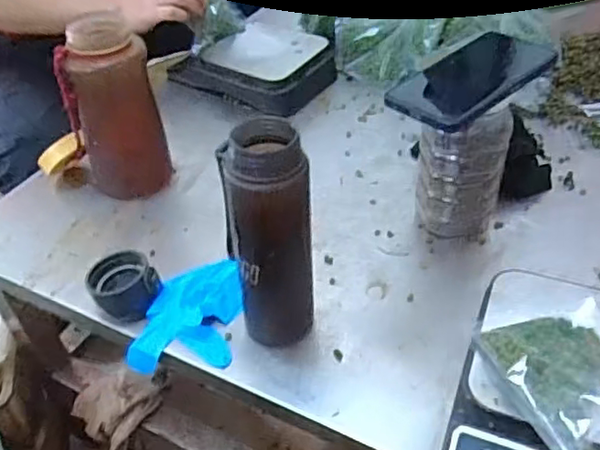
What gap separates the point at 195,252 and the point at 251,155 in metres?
0.236

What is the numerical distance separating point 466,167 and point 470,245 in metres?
0.090

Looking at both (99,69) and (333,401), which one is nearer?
(333,401)

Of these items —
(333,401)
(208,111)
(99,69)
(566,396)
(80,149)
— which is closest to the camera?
(566,396)

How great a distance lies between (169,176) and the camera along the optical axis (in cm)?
73.9

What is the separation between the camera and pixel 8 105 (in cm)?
85.0

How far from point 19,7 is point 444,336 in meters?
0.773

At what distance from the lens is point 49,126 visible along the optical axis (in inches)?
33.39

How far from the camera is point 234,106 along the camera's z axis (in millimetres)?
847

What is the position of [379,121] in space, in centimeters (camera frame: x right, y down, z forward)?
(10.5, -13.8, 80.6)

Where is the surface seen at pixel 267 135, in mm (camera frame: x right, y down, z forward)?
(-23, -63, 433)

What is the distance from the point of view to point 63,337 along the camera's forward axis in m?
0.828

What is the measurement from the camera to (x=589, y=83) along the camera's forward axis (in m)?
0.822

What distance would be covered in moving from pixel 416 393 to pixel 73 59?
0.454 meters

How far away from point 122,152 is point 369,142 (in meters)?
0.302

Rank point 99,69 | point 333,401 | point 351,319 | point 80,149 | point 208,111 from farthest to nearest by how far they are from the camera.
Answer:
point 208,111, point 80,149, point 99,69, point 351,319, point 333,401

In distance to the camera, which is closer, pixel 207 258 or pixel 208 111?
pixel 207 258

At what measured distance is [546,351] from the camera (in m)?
0.421

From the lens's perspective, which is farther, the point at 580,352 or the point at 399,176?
the point at 399,176

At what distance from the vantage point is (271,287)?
49.1cm

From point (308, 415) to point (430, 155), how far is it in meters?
0.271

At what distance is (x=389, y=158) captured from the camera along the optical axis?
2.420ft

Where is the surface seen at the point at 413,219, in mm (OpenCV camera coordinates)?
(122, -5, 652)
